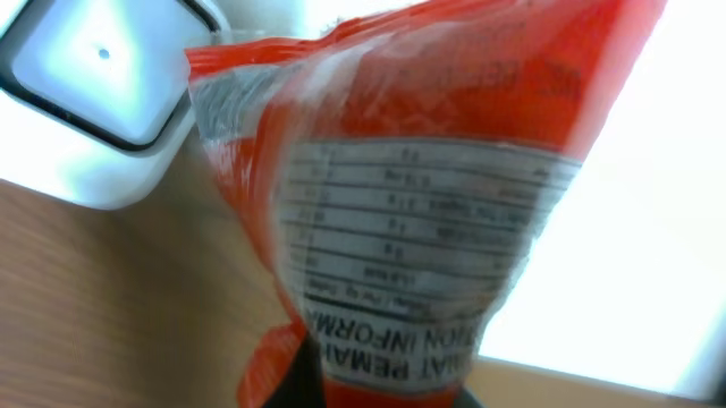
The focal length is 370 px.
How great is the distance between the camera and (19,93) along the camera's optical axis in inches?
5.93

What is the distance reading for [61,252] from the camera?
21.2 cm

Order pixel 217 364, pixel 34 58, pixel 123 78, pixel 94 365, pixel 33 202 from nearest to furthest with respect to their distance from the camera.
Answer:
pixel 34 58 < pixel 123 78 < pixel 33 202 < pixel 94 365 < pixel 217 364

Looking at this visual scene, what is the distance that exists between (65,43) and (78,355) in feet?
0.58

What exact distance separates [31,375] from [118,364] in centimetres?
4.3

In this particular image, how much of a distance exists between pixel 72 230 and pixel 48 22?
12.0 cm

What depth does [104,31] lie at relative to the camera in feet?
0.54

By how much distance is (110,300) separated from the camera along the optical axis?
0.23m

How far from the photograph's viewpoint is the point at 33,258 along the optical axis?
20.2 centimetres

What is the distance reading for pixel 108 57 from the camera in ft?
0.55

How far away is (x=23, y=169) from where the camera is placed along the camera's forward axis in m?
0.18

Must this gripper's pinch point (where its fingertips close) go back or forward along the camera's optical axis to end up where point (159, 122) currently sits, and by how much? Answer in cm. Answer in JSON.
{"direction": "forward", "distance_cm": 9.3}

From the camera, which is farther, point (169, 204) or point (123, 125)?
point (169, 204)

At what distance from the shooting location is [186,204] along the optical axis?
0.28 metres

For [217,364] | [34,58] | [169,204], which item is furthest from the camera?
[217,364]

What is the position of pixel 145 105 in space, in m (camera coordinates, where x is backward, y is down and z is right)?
(-0.183, -0.048, -0.107)

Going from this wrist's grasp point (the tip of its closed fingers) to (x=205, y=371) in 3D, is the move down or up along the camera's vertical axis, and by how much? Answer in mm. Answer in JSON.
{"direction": "down", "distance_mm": 97}

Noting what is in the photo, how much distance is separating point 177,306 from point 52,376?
7.7 cm

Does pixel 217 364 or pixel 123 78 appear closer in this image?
pixel 123 78

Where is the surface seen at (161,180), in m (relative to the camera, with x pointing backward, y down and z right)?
(-0.260, -0.015, -0.140)

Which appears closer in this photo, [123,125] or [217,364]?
[123,125]

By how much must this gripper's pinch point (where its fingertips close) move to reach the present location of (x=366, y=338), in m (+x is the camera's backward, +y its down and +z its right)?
(0.040, -0.015, 0.001)

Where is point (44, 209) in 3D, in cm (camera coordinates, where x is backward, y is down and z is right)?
(-20.6, 0.4, -17.8)

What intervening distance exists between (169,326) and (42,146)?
149 mm

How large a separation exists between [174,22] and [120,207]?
4.94 inches

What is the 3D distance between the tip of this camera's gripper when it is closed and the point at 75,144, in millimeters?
165

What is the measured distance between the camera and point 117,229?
0.24 m
